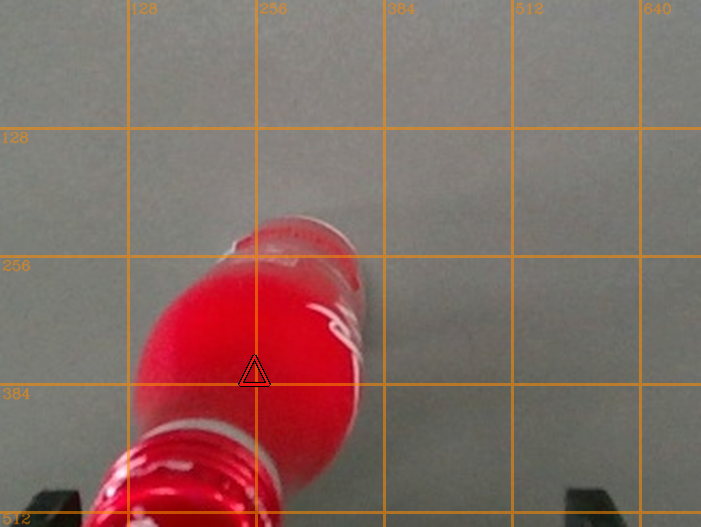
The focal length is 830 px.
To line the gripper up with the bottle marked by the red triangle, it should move 11 mm to the left and 25 mm up.
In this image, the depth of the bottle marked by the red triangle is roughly 155 mm.
